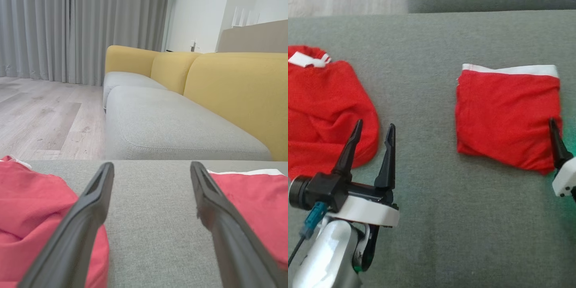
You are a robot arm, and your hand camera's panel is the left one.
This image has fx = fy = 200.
Question: What distance is pixel 118,41 from the camera at?
Answer: 3.22 metres

Question: Does the camera see the yellow backrest located at 278,96 from a shorter distance than pixel 94,72? Answer yes or no.
Answer: yes

Question: Pixel 23,183 is how far from the camera?
Answer: 0.21 metres

Question: What depth does the camera see pixel 132,39 at?
Answer: 3.25 metres

Question: Depth ordering question: pixel 17,53 in front of pixel 140,61 relative to the camera? Answer yes or no.
Answer: no

Question: Please report the distance between the lens and pixel 80,57.
Answer: 3.21 metres

